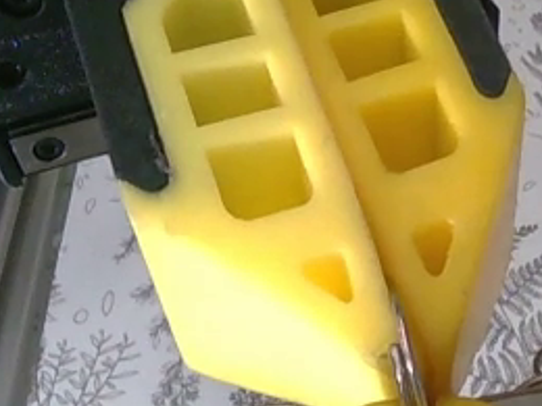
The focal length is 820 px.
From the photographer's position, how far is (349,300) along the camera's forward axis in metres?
0.09

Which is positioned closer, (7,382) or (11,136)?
(11,136)

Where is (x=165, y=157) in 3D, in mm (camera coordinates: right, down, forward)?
(-12, -5, 97)

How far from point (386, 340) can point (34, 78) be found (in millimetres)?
82

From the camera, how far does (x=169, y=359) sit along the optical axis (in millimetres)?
331

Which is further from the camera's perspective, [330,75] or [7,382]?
[7,382]

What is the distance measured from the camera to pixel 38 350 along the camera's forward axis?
1.127 feet

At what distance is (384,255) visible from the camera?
0.09 metres

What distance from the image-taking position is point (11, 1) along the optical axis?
130 mm

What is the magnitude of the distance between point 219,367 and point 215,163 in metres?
0.03

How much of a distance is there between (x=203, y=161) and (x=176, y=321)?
21mm

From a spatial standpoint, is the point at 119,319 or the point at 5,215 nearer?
the point at 119,319

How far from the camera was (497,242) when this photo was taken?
9.7 cm

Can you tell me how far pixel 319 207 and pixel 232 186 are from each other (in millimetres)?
12

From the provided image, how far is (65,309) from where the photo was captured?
1.161 ft

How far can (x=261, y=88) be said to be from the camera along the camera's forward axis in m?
0.10

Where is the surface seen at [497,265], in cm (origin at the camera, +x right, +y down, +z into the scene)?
(2.8, 0.8, 9.9)

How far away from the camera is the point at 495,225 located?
0.309 ft

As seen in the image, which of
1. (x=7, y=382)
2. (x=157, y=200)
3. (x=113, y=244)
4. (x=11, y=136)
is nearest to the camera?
(x=157, y=200)

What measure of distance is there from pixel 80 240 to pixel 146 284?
4.2 cm

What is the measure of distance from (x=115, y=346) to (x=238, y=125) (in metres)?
0.26

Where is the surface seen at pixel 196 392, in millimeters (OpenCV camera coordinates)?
(-26, 70, 320)

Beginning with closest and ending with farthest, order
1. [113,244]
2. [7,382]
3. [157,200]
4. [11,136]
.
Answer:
[157,200], [11,136], [7,382], [113,244]
